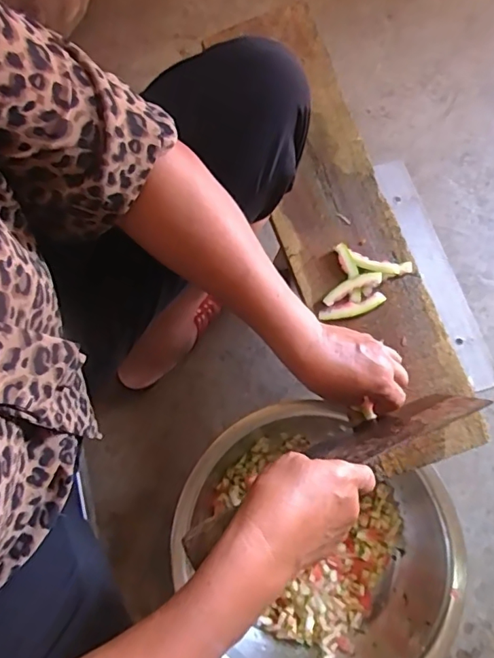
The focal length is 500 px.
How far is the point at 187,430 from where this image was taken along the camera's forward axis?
2.429 feet

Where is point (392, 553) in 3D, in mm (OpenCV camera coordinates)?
(196, 302, 698)

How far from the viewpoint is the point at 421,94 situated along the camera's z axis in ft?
3.01

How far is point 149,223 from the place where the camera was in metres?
0.36

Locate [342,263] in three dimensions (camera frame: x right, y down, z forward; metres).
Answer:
(0.111, -0.078, 0.578)

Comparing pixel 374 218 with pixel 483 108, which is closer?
pixel 374 218

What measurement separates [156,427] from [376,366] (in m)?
0.39

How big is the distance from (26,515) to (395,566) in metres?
0.54

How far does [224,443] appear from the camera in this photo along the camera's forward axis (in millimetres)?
654

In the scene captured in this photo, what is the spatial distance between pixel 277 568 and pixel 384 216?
0.42 m

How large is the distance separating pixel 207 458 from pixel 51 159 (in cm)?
45.2

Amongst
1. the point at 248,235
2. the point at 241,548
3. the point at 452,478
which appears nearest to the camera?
the point at 241,548

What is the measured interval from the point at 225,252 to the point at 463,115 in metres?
0.74

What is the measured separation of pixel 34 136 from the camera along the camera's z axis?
275 millimetres

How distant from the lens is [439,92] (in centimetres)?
91.8

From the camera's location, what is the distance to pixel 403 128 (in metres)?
0.90

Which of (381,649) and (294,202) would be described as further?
(381,649)

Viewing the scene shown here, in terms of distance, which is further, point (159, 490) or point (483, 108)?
point (483, 108)

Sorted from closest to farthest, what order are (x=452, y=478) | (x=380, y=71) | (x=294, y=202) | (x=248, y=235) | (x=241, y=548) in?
(x=241, y=548), (x=248, y=235), (x=294, y=202), (x=452, y=478), (x=380, y=71)

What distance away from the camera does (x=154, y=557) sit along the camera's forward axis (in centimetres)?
71.2

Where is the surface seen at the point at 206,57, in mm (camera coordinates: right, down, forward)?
(-35, -236, 416)

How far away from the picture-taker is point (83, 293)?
1.399 feet

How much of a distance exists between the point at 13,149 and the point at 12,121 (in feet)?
0.06
